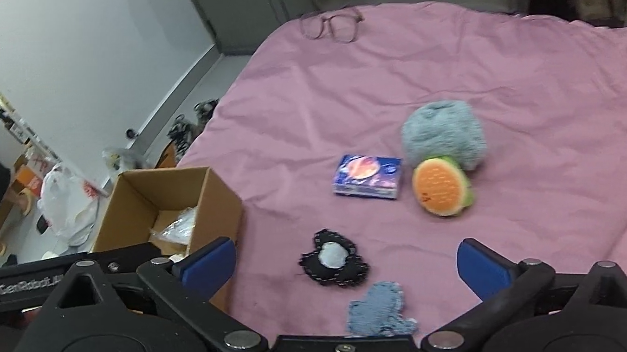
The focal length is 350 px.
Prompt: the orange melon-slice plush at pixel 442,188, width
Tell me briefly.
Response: My estimate is 52mm.

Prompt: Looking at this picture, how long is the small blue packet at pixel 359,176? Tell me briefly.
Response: Probably 72mm.

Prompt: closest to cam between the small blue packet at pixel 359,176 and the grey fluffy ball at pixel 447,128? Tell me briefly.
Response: The grey fluffy ball is closest.

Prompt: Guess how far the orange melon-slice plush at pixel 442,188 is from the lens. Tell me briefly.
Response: Roughly 323mm from the viewpoint.

